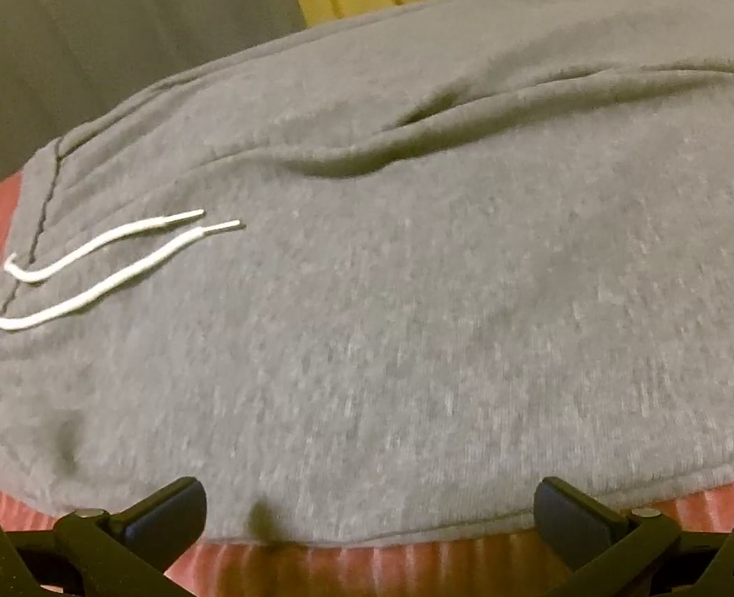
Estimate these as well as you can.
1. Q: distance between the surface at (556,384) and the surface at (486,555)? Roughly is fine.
~7 cm
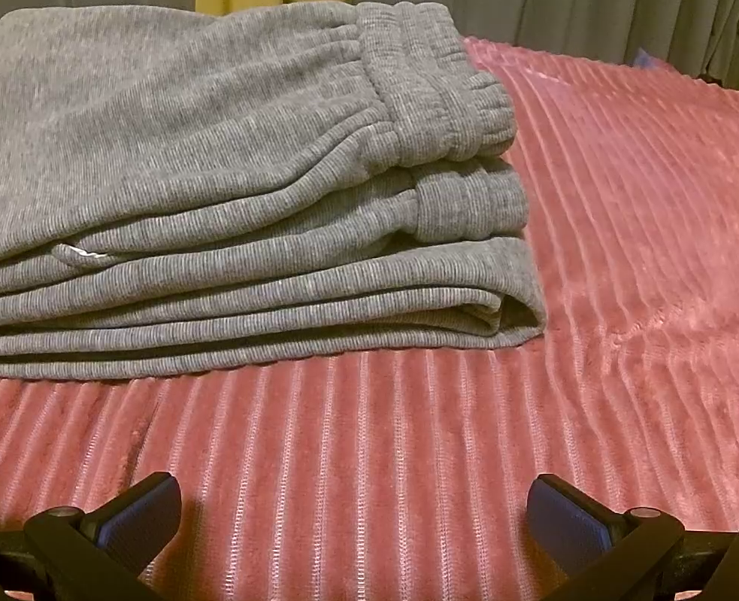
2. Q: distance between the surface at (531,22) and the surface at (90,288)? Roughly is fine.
~127 cm
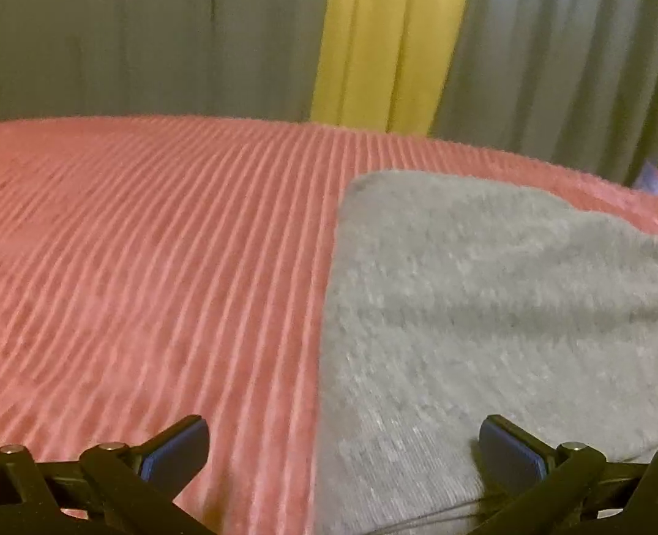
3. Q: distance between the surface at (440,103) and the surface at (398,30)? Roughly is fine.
~24 cm
